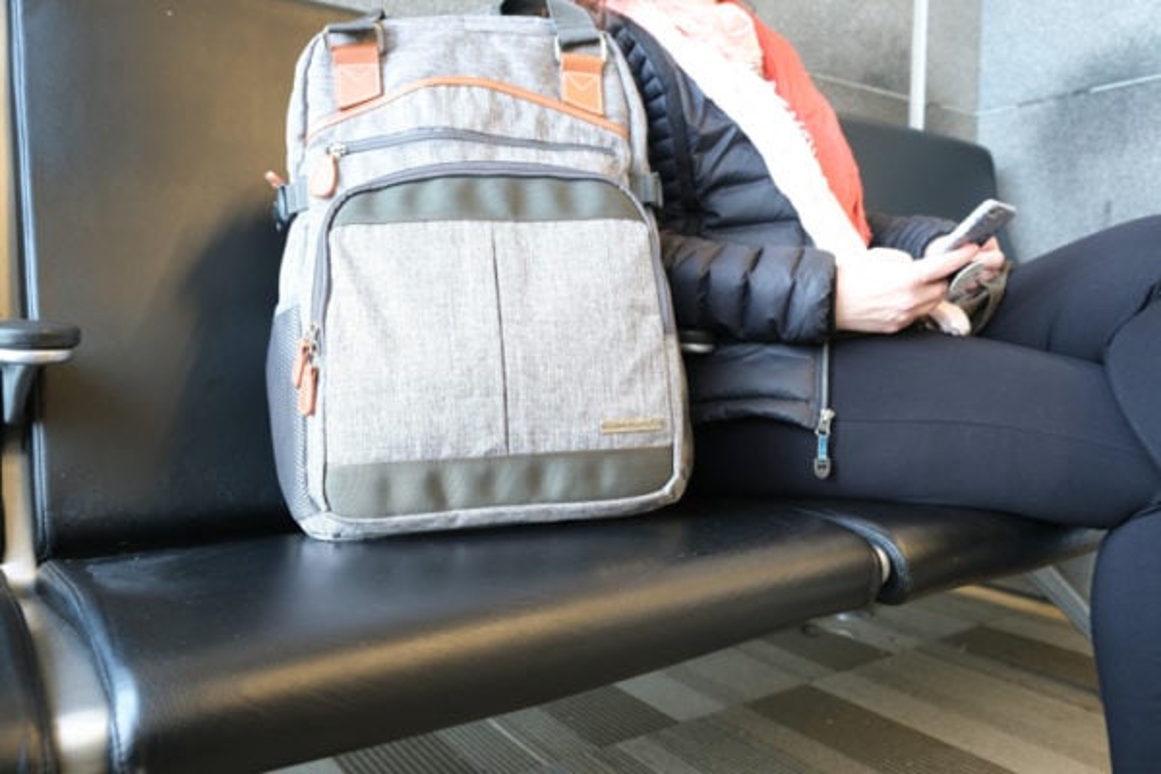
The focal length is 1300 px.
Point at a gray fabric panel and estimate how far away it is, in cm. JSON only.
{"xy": [494, 482], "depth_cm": 102.9}
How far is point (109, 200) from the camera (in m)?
1.144
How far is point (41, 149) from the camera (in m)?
1.122
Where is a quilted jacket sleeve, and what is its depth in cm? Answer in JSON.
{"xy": [724, 217], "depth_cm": 122.7}
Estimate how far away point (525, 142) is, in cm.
113.0
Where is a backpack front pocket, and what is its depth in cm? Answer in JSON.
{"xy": [494, 345], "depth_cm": 102.7}
